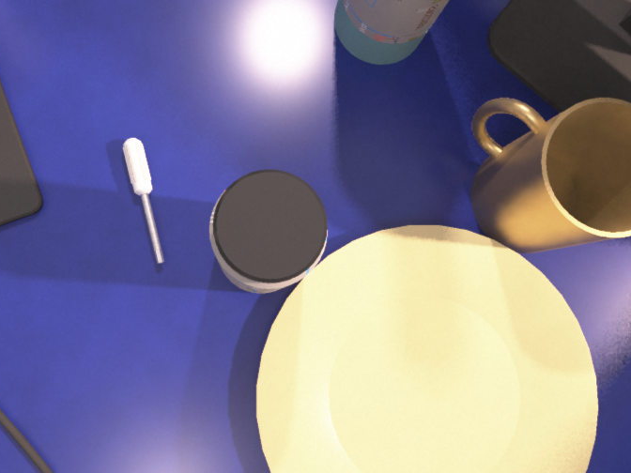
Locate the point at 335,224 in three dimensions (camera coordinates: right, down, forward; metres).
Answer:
(0.016, -0.009, 0.477)

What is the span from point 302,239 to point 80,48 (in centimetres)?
27.6

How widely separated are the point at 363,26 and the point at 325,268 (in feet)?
0.60

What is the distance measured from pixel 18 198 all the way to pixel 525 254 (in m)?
0.40

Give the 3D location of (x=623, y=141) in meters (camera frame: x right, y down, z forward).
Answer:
(0.212, -0.066, 0.426)

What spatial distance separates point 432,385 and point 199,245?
0.21 meters

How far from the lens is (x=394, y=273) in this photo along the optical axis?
0.47 metres

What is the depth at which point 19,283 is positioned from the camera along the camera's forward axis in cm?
44.1

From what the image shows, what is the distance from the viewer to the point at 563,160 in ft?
1.63

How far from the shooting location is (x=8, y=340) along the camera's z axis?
436 mm

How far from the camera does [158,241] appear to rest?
449 mm

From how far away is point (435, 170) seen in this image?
49.3 centimetres

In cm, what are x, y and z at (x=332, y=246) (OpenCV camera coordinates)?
(1.4, 0.8, 47.5)

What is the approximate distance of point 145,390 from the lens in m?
0.44

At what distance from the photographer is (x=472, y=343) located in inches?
18.74

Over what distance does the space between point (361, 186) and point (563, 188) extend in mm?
166

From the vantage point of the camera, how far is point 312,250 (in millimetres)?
321
